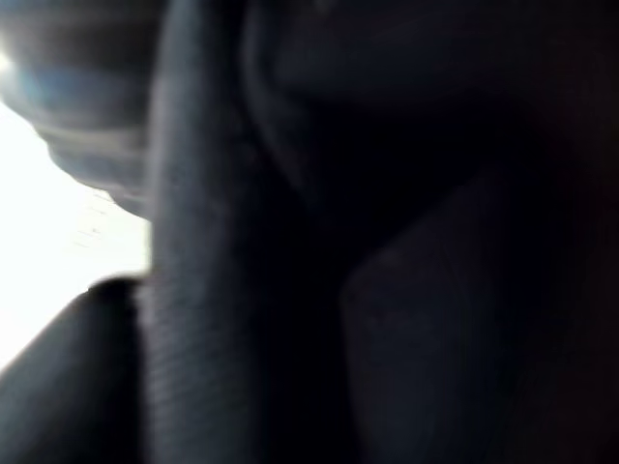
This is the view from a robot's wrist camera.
Give me the depth of the point at (x=237, y=68). (in inches)
Approximately 2.2 in

How far into the scene is the point at (x=428, y=404), counting from the camera (inches)?
Approximately 2.7 in

Say how far the point at (x=57, y=386) is from the point at (x=107, y=360). (in inches)
Approximately 0.4 in

